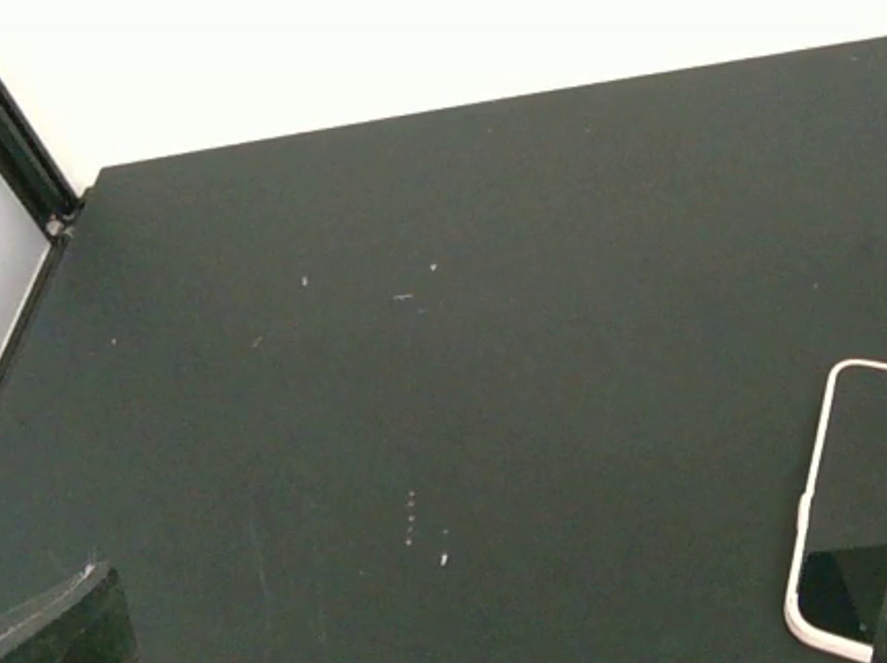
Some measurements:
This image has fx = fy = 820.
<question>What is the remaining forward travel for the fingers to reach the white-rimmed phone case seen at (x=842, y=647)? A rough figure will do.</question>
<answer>17 cm</answer>
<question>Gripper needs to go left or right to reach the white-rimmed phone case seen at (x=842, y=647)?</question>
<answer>Right</answer>
